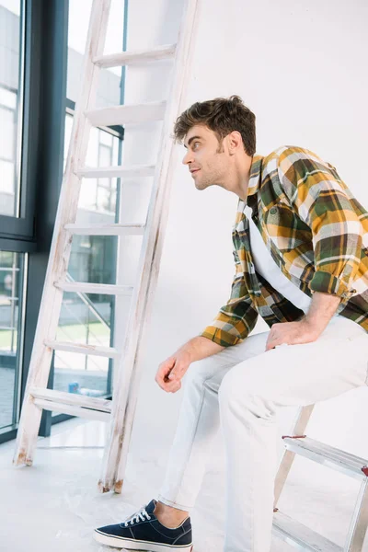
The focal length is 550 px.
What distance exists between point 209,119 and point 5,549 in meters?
1.34

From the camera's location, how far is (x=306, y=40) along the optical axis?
2314mm

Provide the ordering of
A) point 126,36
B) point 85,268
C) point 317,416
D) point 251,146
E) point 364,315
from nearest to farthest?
point 364,315
point 251,146
point 317,416
point 126,36
point 85,268

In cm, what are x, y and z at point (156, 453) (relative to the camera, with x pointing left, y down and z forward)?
(12, 80, 246)

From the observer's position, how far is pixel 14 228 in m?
2.41

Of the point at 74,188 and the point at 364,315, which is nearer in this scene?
the point at 364,315

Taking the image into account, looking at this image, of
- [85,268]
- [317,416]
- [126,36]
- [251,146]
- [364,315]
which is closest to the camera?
[364,315]

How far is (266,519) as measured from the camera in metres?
1.27

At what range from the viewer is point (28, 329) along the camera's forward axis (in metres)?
2.57

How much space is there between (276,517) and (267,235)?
777 mm

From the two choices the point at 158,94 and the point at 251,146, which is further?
the point at 158,94

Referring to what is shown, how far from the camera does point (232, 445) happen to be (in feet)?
4.22

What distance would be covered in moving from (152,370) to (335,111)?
4.59ft

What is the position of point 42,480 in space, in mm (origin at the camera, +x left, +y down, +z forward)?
(521, 755, 2020)

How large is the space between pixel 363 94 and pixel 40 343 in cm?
166

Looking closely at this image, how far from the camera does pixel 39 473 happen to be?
2096mm

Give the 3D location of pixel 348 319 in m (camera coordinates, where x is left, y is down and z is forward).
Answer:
(-0.42, 0.11, 1.40)

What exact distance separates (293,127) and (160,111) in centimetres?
57

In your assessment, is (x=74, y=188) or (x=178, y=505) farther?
(x=74, y=188)

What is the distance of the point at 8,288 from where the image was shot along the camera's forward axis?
256 centimetres

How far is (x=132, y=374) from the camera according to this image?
6.82ft

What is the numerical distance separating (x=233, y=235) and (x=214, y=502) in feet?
3.13

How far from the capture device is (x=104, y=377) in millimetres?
3588
